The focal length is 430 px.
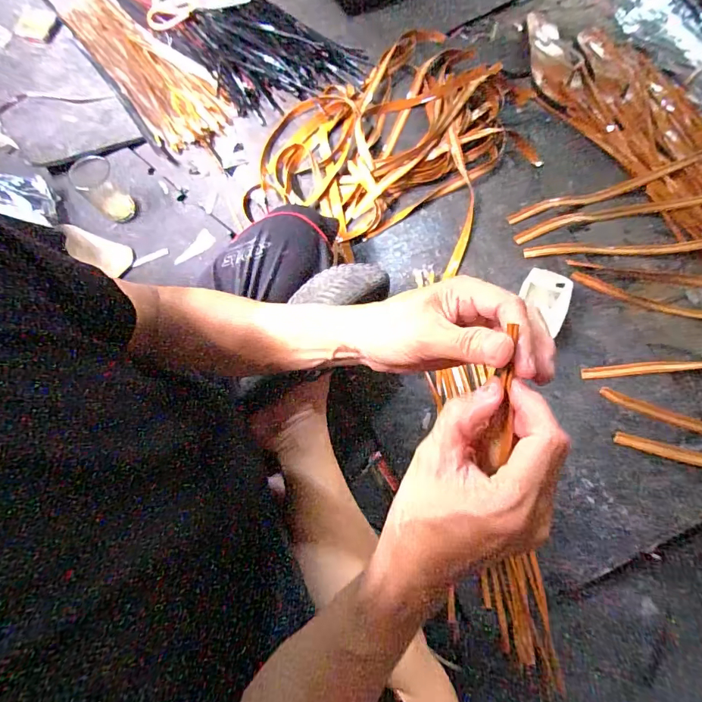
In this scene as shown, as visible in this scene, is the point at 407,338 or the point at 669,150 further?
the point at 669,150

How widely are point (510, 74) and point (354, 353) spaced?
2.637 feet

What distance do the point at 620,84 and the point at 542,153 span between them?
249mm

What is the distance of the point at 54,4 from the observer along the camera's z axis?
3.286 ft

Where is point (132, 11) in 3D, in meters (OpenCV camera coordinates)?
(-0.495, -0.770, 0.950)

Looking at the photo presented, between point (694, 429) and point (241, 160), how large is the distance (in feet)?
2.822

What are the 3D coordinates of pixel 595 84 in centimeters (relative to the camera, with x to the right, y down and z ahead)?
(48.7, -53.2, 81.3)

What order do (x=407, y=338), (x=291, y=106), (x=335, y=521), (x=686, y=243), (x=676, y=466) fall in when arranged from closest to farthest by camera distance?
1. (x=407, y=338)
2. (x=335, y=521)
3. (x=676, y=466)
4. (x=686, y=243)
5. (x=291, y=106)

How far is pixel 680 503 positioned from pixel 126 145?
1.081 metres

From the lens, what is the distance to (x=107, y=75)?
0.896m

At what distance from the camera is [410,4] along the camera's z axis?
3.266 ft

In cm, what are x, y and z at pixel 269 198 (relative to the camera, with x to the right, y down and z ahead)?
(-14.6, -27.6, 76.6)

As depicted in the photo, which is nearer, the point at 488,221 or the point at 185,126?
the point at 488,221

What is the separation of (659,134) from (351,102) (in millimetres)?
596

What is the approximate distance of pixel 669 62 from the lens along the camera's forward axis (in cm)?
82.1

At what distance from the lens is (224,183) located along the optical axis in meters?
0.784

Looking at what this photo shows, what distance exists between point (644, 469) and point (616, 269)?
0.312 m

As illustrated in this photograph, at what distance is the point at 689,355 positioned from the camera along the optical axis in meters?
0.639

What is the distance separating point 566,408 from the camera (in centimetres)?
60.5

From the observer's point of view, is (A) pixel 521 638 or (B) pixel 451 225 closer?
(A) pixel 521 638

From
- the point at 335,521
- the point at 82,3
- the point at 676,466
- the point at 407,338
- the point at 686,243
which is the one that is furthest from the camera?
the point at 82,3

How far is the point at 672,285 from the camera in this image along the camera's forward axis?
68.1cm

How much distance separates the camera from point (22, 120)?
846 millimetres
